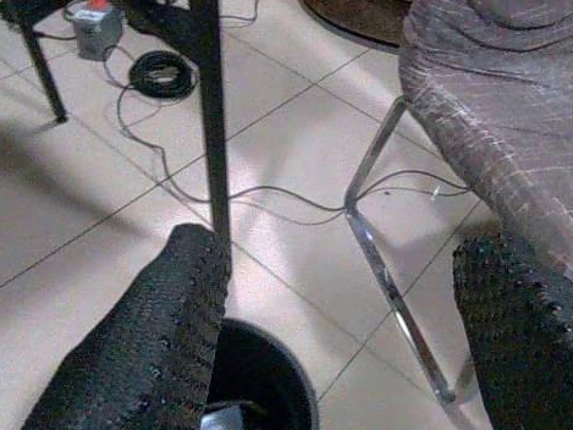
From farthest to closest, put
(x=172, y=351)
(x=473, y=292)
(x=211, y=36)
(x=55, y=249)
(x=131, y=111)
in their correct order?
1. (x=131, y=111)
2. (x=55, y=249)
3. (x=211, y=36)
4. (x=473, y=292)
5. (x=172, y=351)

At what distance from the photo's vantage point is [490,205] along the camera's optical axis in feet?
1.888

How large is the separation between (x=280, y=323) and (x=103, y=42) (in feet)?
2.792

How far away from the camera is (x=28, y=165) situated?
3.383 ft

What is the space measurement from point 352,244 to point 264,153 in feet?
0.962

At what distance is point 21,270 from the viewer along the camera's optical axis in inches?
34.74

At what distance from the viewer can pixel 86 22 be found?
47.22 inches

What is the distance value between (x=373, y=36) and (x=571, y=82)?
74.2 centimetres

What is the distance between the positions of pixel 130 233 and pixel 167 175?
15.7 centimetres

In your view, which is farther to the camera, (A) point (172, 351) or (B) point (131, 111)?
(B) point (131, 111)

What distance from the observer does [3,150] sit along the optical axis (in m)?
1.050

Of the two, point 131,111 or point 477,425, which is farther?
point 131,111

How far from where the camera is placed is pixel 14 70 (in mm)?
1214

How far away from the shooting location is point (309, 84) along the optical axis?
1.250m

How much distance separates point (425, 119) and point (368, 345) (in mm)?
395

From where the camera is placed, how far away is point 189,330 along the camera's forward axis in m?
0.075

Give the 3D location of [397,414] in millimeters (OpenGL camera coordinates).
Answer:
(175, -313, -772)

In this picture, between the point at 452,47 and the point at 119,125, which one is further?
the point at 119,125

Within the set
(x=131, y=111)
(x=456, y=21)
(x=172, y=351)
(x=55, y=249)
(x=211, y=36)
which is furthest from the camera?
(x=131, y=111)

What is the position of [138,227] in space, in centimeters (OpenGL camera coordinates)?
(-27.9, -2.4, -95.4)

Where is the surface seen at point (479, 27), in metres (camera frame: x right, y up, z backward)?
(0.268, 0.260, -0.672)

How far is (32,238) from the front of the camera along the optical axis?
36.36 inches

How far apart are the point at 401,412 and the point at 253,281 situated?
1.088ft
